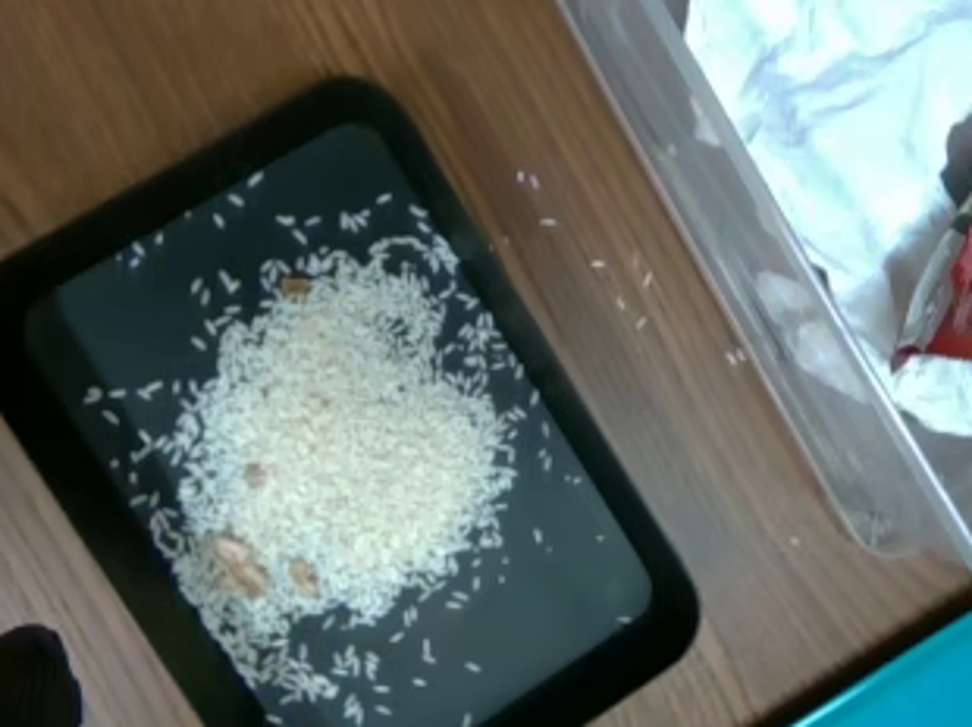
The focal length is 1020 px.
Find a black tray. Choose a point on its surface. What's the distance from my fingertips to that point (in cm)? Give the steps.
Where the fingertips would meet: pixel (560, 688), depth ≈ 9.5 cm
Black tray: pixel (79, 311), depth ≈ 40.8 cm
Ahead = object depth - fingertip depth = 40.8 - 9.5 = 31.3 cm
Right of the fingertips ≈ -19.7 cm
Down from the fingertips ≈ -4.0 cm
Distance = sqrt(ahead^2 + right^2 + down^2) = sqrt(31.3^2 + (-19.7)^2 + (-4.0)^2) = 37.2 cm
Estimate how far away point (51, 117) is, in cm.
40.9
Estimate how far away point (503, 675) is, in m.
0.435
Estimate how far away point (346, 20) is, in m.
0.431
